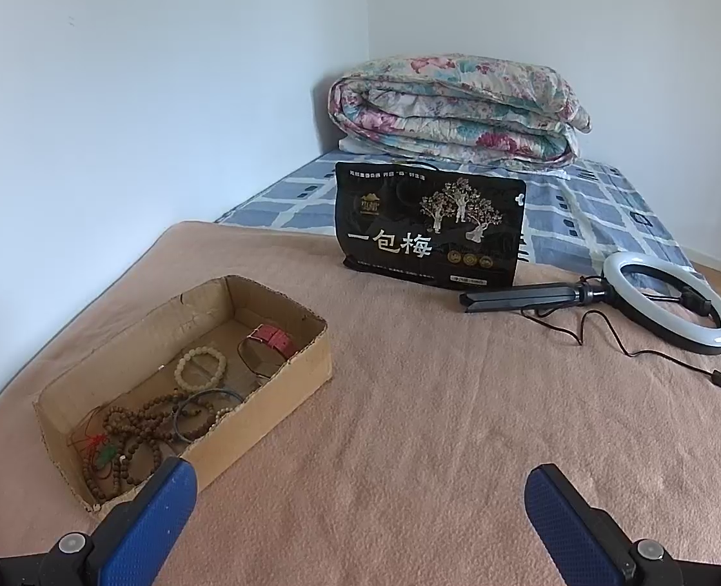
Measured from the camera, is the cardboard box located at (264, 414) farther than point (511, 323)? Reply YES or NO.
NO
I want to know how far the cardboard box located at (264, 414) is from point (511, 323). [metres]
0.302
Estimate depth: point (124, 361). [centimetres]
35.4
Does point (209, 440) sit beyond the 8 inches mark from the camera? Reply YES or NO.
YES
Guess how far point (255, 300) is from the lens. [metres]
0.422
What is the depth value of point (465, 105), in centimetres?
100.0
